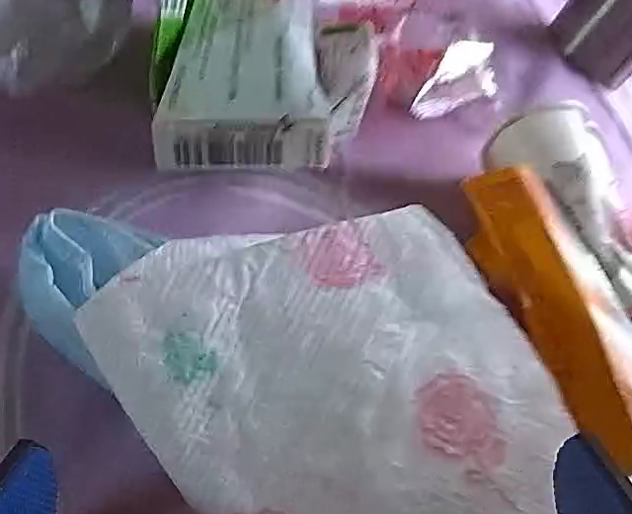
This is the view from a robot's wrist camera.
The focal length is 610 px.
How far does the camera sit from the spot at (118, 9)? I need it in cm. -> 19.7cm
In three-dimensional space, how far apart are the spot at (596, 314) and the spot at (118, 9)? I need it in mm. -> 190mm
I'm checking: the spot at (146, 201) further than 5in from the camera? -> yes
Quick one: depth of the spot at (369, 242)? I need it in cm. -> 14.0cm
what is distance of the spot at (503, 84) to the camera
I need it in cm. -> 33.1cm
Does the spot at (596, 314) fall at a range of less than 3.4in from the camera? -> no
